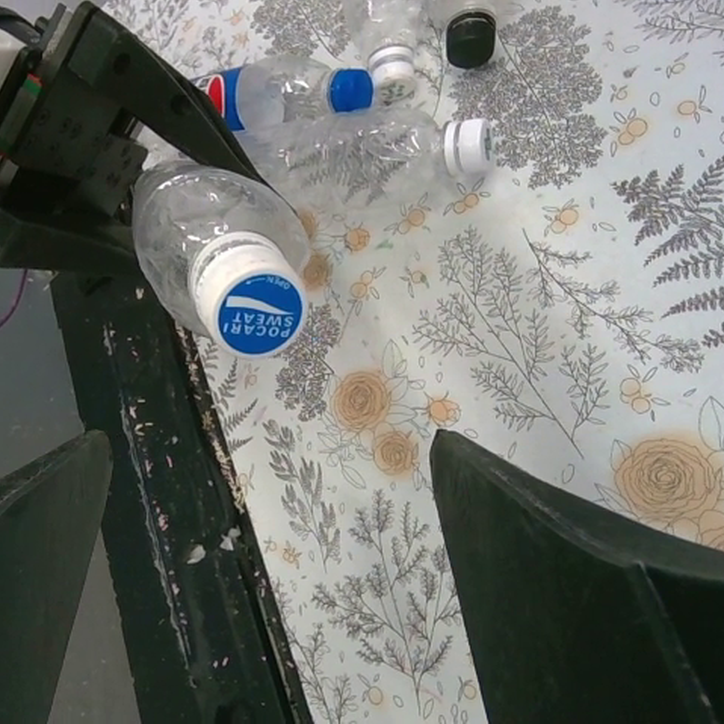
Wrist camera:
Find the true width of the white bottle cap at pixel (247, 289).
a. 0.028 meters b. 0.018 meters
Answer: a.
Which is farther away in this picture, the blue-labelled bottle at pixel (286, 88) or the white bottle cap at pixel (247, 289)?
a. the blue-labelled bottle b. the white bottle cap
Answer: a.
